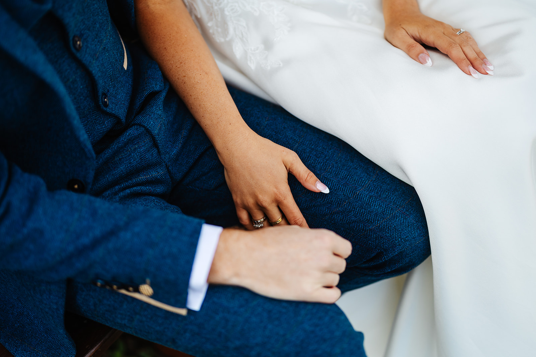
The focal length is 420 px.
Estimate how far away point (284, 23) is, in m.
0.585
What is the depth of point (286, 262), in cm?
41.9
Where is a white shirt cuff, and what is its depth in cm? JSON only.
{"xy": [202, 265], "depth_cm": 40.2}
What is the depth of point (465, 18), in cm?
58.4
